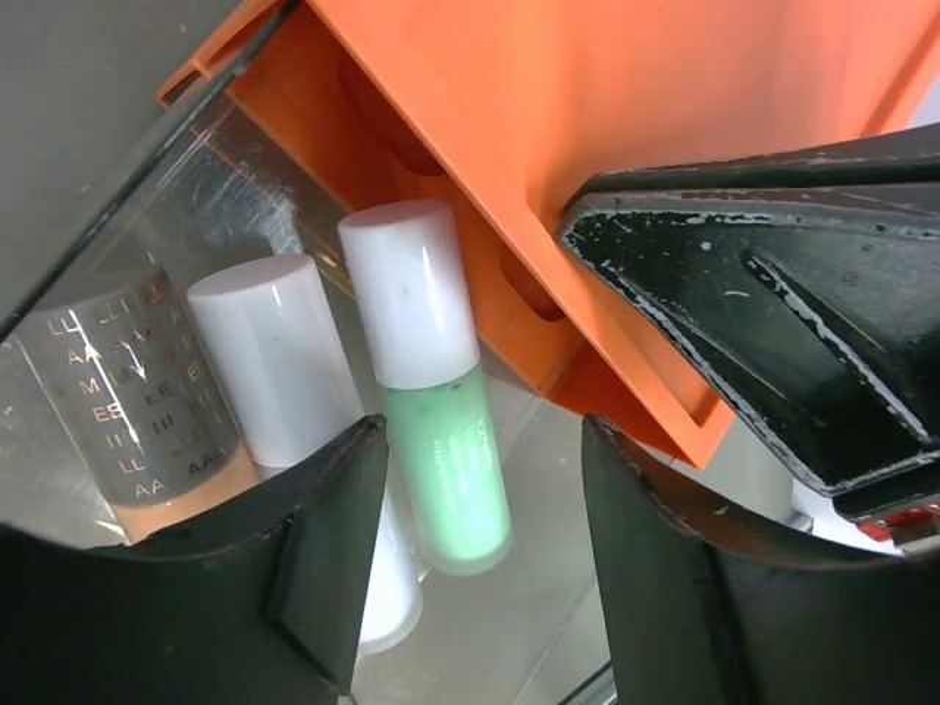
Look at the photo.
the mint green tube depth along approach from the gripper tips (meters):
0.006
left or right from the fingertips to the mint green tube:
left
